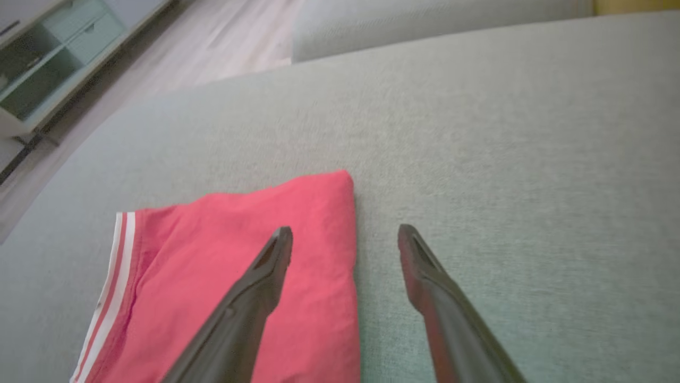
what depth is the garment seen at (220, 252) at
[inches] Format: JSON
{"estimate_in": 7.5}
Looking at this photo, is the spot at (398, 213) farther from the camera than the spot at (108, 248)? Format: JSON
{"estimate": false}
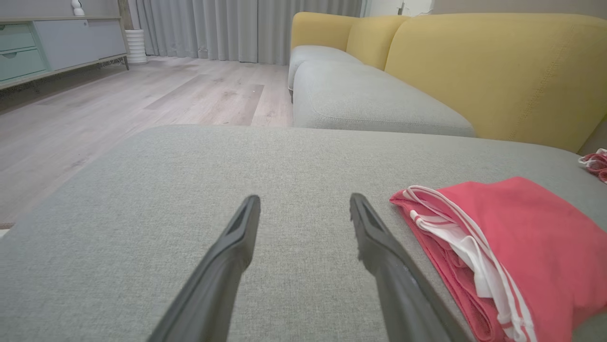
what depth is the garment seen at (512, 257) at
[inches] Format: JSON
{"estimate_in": 7.5}
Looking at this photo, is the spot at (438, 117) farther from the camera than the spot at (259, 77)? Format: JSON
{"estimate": false}
